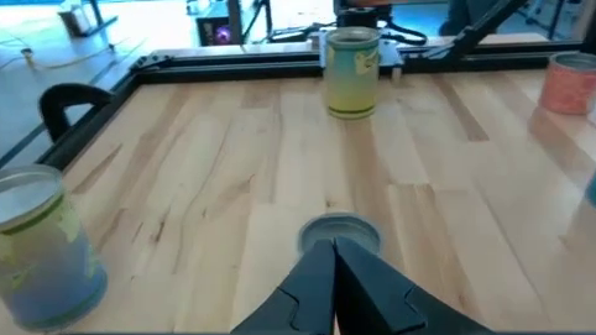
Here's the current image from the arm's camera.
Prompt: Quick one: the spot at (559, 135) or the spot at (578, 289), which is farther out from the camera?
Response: The spot at (559, 135).

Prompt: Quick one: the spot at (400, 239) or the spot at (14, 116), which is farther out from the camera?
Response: The spot at (14, 116).

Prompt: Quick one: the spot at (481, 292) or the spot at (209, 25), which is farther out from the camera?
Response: The spot at (209, 25).

